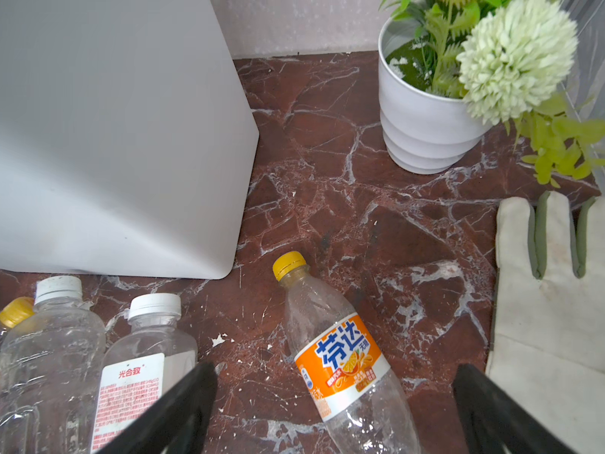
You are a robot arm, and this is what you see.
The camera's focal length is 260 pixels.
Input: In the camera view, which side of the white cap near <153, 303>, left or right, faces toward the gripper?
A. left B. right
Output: B.
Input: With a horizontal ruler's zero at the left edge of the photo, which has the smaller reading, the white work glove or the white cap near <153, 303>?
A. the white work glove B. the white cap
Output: B.
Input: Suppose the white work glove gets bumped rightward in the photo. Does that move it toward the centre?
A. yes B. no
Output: B.
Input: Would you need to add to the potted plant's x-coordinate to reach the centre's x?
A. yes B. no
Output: B.
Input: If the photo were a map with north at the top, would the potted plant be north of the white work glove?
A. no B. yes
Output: B.
